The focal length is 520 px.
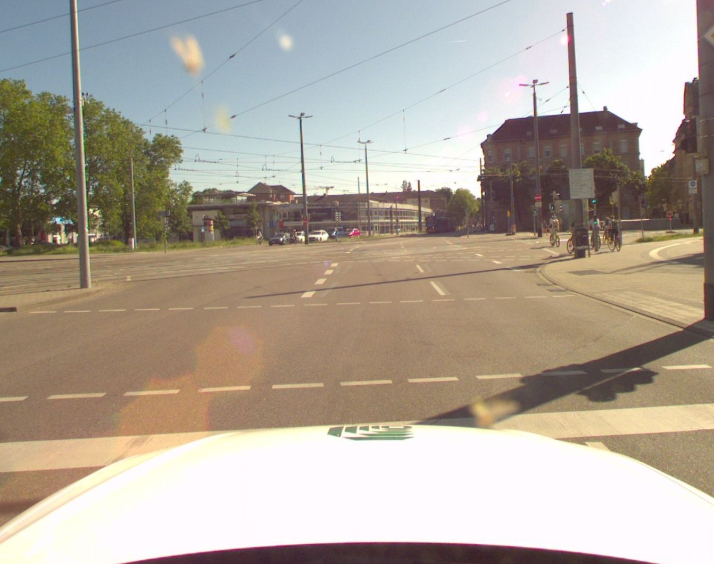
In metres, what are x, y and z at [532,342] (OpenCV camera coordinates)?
(2.31, 0.77, 6.87)

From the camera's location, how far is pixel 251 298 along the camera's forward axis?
12.4 metres

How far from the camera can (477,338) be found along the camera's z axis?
7155 millimetres

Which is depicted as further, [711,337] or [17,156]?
[17,156]

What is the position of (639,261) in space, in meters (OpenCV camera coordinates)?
(9.77, -0.72, 17.68)

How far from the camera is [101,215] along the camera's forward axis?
252 ft

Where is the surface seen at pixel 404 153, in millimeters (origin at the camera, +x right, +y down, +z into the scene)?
(2652, -7114, 28222)

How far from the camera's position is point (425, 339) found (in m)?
7.28

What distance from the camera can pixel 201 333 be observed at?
8082 mm

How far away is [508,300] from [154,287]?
1006 cm

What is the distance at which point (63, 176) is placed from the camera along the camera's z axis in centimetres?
6601

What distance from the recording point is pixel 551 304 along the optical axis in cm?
1017

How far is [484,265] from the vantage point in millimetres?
20058

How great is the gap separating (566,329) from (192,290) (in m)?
9.94

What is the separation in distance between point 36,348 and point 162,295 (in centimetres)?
607

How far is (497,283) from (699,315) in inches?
244

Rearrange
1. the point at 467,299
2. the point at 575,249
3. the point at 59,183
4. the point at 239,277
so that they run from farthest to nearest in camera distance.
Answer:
1. the point at 59,183
2. the point at 575,249
3. the point at 239,277
4. the point at 467,299

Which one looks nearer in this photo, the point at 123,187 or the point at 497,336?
the point at 497,336

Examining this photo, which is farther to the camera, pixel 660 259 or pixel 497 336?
pixel 660 259

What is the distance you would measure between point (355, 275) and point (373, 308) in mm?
7173

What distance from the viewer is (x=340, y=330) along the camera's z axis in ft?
26.5

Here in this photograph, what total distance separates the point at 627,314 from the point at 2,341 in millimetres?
9979

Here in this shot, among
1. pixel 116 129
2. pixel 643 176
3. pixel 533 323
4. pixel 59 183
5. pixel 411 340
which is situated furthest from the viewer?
pixel 643 176
